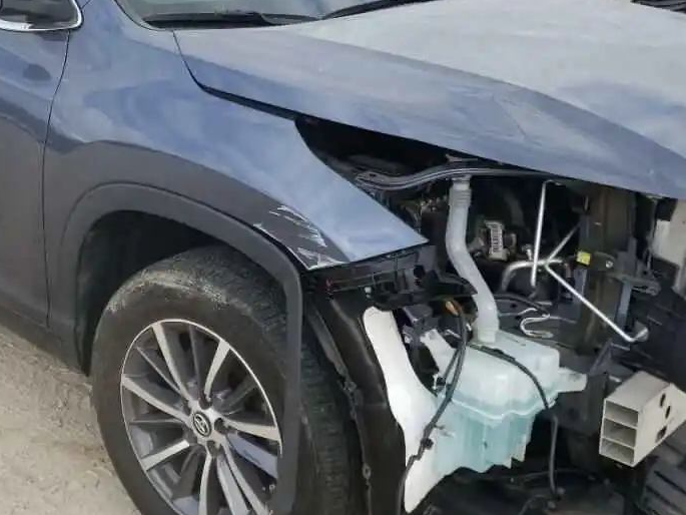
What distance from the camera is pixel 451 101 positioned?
2345 millimetres

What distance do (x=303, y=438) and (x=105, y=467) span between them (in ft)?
3.53

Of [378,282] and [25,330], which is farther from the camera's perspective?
[25,330]

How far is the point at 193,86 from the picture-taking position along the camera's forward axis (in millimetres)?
2531

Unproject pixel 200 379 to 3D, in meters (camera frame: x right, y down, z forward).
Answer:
(-0.37, 0.32, 2.70)

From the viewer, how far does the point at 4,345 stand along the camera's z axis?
12.8 ft

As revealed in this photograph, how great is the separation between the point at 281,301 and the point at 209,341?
271 millimetres

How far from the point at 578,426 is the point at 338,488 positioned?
567 millimetres

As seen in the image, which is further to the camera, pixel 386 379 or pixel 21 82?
pixel 21 82

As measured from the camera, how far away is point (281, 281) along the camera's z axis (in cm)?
235

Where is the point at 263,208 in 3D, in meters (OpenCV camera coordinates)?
(-0.18, -0.11, 2.35)

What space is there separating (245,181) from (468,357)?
65cm

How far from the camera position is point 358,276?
7.44ft

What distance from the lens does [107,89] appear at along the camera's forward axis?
8.69 ft

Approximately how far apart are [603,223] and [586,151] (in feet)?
0.89

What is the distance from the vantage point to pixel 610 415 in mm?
2441

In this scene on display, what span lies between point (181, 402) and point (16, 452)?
0.85 metres

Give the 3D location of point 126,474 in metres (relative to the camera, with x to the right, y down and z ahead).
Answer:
(-0.61, 0.61, 2.94)

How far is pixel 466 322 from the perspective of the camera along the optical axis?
8.20 ft

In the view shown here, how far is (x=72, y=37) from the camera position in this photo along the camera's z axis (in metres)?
2.74

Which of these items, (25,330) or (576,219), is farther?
(25,330)
